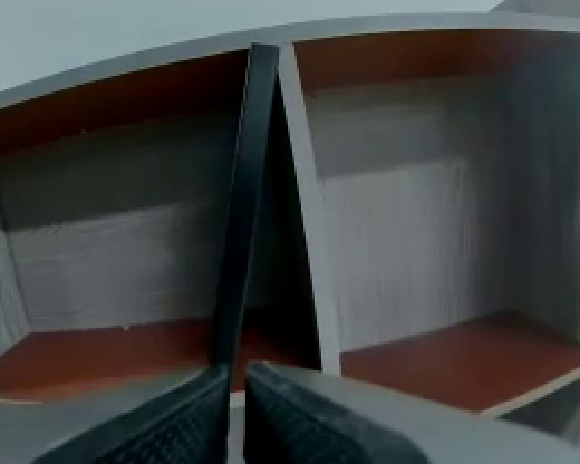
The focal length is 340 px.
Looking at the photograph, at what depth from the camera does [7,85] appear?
0.841 ft

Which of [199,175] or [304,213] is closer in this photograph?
[304,213]

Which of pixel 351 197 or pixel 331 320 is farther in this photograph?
pixel 351 197

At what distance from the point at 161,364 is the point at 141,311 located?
0.094m

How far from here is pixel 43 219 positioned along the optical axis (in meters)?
0.288

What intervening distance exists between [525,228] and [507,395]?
0.178 m

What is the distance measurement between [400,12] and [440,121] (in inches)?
4.71

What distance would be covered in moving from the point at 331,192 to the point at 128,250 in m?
0.206

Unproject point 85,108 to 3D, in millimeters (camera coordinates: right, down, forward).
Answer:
(-144, -87, 201)

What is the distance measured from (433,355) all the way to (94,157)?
0.384 m

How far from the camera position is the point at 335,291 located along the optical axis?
13.29 inches

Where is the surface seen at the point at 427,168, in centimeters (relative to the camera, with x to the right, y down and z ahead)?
(13.7, -6.1, 32.7)

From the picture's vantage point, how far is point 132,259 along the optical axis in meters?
0.312

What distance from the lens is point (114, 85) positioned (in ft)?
0.569

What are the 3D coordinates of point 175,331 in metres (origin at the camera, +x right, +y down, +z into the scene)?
(-0.106, 0.096, 0.304)

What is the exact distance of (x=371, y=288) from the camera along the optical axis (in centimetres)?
34.3

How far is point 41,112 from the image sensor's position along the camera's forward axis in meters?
0.184

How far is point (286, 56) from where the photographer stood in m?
0.168

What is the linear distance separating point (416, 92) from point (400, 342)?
0.255 m

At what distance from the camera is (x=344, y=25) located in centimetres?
17.0

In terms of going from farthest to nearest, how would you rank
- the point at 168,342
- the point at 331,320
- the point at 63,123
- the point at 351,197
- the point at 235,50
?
the point at 351,197
the point at 168,342
the point at 63,123
the point at 331,320
the point at 235,50

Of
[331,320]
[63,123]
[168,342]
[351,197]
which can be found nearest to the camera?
[331,320]

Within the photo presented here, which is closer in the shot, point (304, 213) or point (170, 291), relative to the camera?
point (304, 213)
